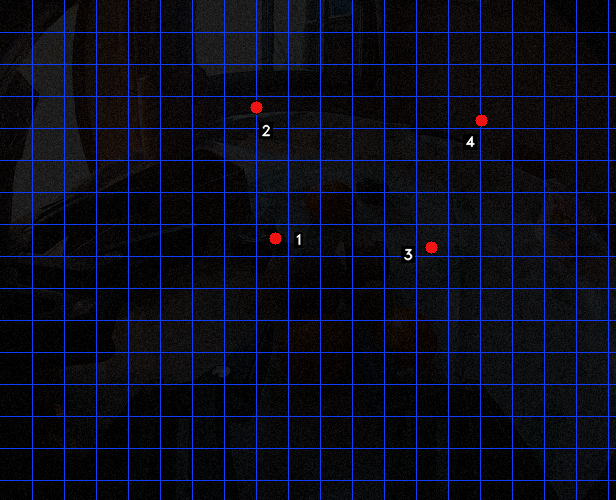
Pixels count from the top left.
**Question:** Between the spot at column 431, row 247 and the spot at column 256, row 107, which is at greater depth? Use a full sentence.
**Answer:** Measured from the camera, the farther of the spot at column 431, row 247 and the spot at column 256, row 107 is the spot at column 256, row 107.

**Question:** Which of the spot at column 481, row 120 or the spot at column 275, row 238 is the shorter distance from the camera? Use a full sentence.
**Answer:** Of the spot at column 275, row 238 and the spot at column 481, row 120, the one nearer the lens is the spot at column 275, row 238.

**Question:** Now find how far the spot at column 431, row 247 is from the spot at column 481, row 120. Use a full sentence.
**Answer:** The distance from the spot at column 481, row 120 to the spot at column 431, row 247 is 235.6 centimeters.

